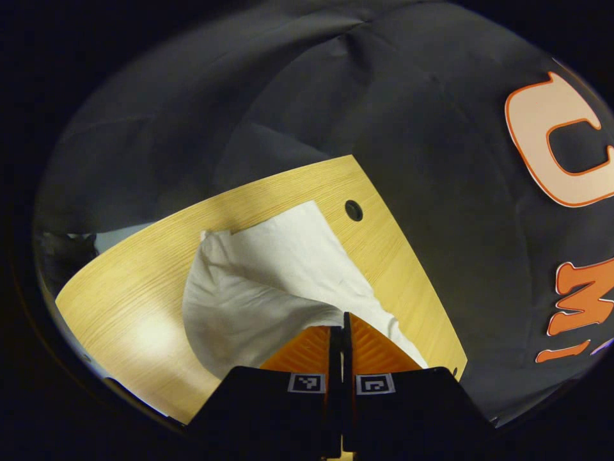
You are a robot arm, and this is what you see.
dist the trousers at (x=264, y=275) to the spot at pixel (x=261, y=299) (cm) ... 5
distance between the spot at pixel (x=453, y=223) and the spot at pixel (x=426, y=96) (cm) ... 37
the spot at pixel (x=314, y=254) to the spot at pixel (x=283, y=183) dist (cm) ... 17
